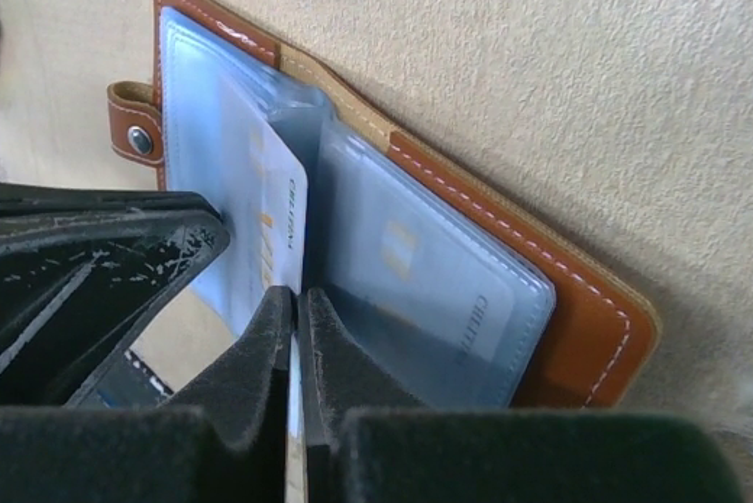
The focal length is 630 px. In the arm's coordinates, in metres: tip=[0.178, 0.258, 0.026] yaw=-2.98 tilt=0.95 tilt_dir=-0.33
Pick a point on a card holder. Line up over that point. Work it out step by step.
Card holder: at (604, 328)
Where the gripper would land: (354, 270)
Gap right in the image ≈ 0.066 m
Gap up in the image ≈ 0.025 m, ignoring height (the point only appears below the landing spot because of the viewpoint)
Image right, in the arm's axes = (cos(yaw), sin(yaw)) = (cos(-2.98), sin(-2.98)) = (-0.987, -0.161)
Image up, in the arm's axes = (-sin(yaw), cos(yaw)) = (0.161, -0.987)
Move = gap right × image right + gap up × image up = 0.066 × (-0.987, -0.161) + 0.025 × (0.161, -0.987) = (-0.061, -0.035) m
Goal = tip + move = (0.178, 0.258) + (-0.061, -0.035) = (0.117, 0.223) m
Length of the move = √((-0.061)² + (-0.035)²) = 0.070 m
Already lined up (within 0.02 m)? 0.070 ≥ 0.02, so no
